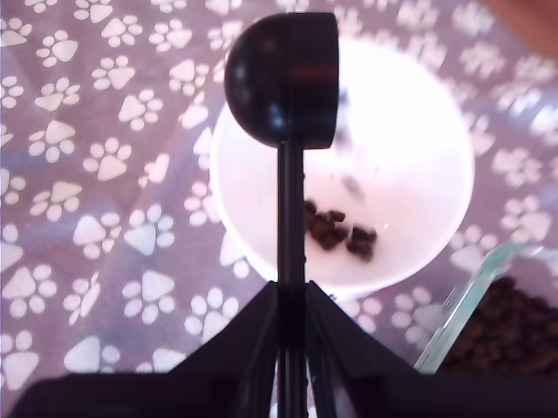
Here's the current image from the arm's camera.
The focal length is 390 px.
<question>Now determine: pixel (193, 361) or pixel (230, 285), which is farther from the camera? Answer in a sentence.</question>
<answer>Pixel (230, 285), it's more distant.</answer>
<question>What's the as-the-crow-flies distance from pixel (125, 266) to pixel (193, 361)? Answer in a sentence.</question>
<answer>I'd say 183 millimeters.</answer>
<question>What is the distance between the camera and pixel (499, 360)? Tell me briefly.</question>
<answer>Somewhere near 192 millimeters.</answer>
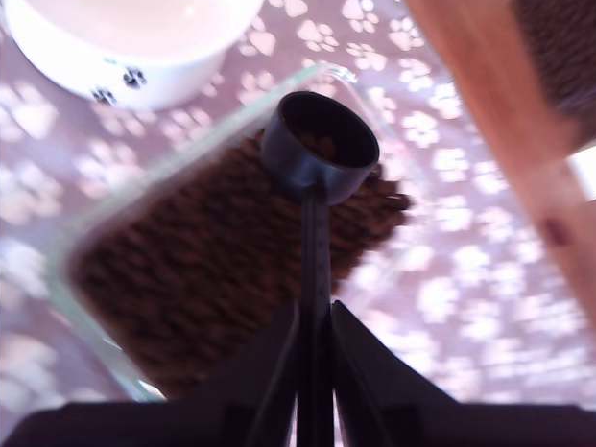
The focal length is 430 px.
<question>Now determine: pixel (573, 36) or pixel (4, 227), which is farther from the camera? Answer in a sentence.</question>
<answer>Pixel (573, 36), it's more distant.</answer>
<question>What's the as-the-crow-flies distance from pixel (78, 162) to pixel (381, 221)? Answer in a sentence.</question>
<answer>I'd say 171 millimeters.</answer>
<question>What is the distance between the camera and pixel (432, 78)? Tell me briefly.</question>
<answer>Somewhere near 364 millimeters.</answer>
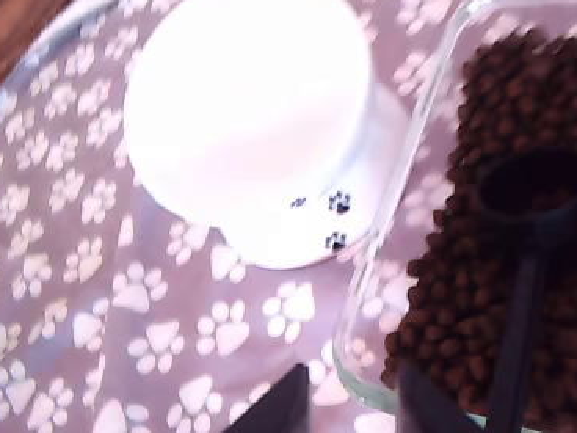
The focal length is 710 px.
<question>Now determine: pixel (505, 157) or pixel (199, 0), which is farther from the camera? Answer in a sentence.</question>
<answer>Pixel (199, 0), it's more distant.</answer>
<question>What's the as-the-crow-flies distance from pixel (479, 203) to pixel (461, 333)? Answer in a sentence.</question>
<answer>I'd say 48 millimeters.</answer>
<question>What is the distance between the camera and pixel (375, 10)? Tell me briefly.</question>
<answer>Somewhere near 441 millimeters.</answer>
